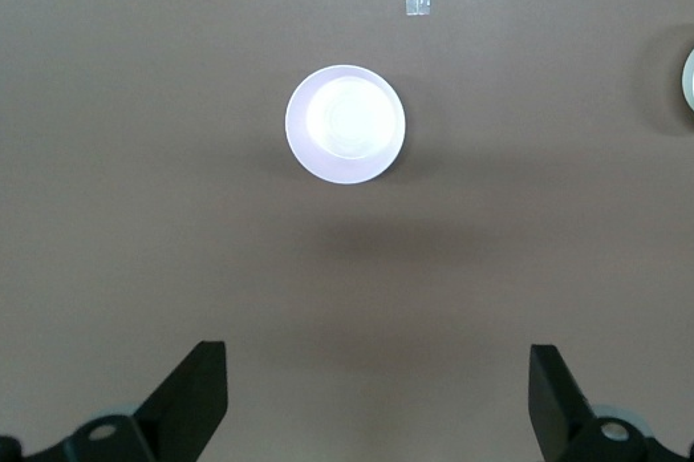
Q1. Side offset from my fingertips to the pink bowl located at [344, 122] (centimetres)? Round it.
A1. 6 left

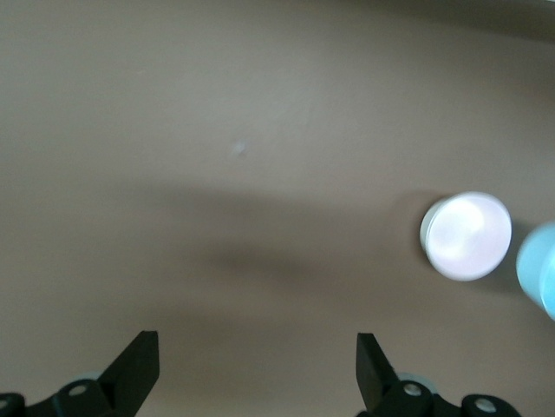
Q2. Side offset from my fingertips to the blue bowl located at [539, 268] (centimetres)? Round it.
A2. 34 right

